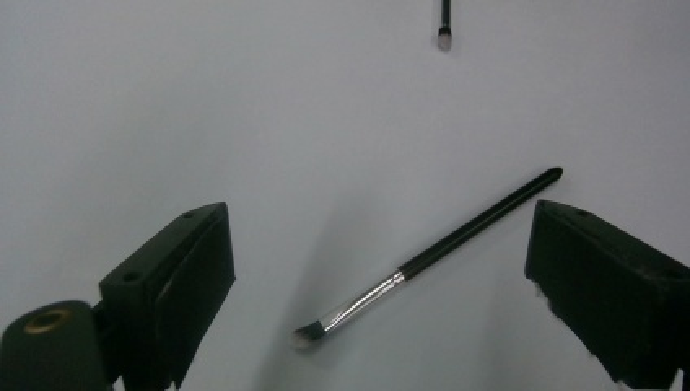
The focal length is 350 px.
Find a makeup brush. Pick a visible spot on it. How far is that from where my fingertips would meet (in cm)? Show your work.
Where the fingertips would meet: at (375, 219), depth ≈ 11.4 cm
Makeup brush: at (308, 334), depth ≈ 14.7 cm
Ahead = object depth - fingertip depth = 14.7 - 11.4 = 3.3 cm
Right of the fingertips ≈ -2.5 cm
Down from the fingertips ≈ 5.0 cm
Distance = sqrt(ahead^2 + right^2 + down^2) = sqrt(3.3^2 + (-2.5)^2 + 5.0^2) = 6.5 cm
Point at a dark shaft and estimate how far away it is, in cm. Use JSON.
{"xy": [462, 233], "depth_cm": 16.5}
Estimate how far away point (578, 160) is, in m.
0.19
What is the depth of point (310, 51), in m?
0.21
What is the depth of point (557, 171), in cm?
18.1
